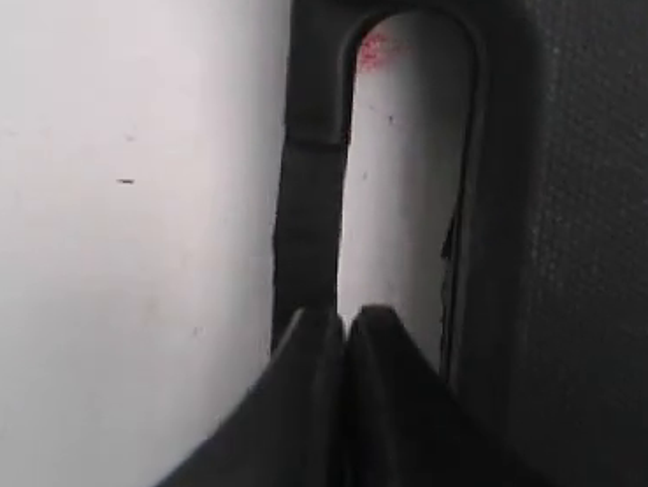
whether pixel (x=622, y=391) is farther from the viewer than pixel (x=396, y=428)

Yep.

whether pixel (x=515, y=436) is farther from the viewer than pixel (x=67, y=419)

Nope.

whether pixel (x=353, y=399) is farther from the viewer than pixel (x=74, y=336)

Nope.

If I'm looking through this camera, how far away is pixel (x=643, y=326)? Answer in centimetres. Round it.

16cm.

